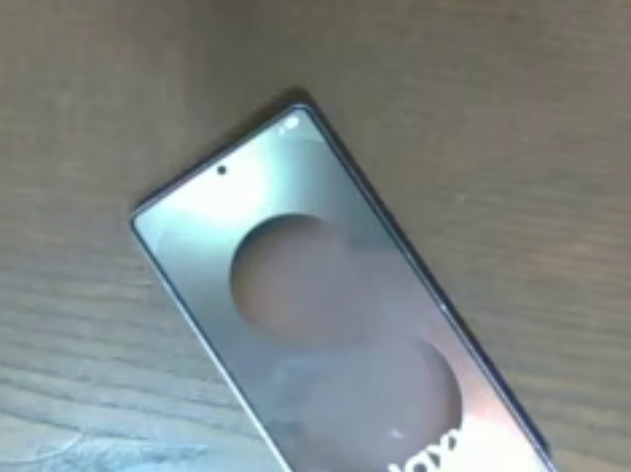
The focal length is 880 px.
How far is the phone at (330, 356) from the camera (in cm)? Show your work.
Actual size ≈ 7.9 cm
Opposite edges: (250, 411), (436, 285)
Apparent size = √((436 - 250)² + (411 - 285)²) = 225 px
Depth = focal length · actual size / apparent size = 880 · 7.9 / 225 = 30.9 cm
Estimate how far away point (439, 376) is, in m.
0.307
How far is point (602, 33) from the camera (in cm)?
34.0
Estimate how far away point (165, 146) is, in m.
0.323
